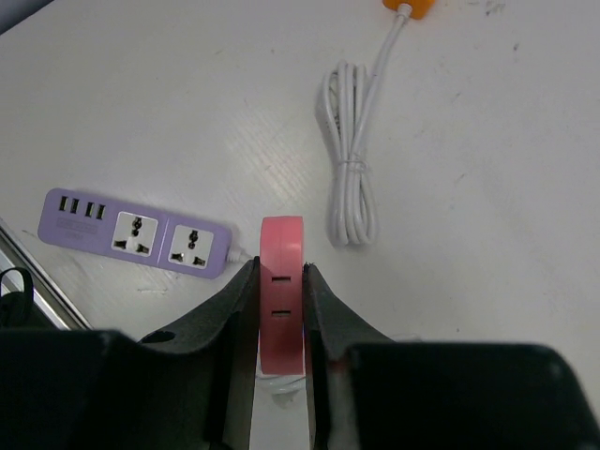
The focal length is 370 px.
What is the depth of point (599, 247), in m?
0.411
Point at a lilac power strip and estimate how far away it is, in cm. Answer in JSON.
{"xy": [80, 220], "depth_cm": 31.2}
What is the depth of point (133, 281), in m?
0.347
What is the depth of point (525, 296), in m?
0.400
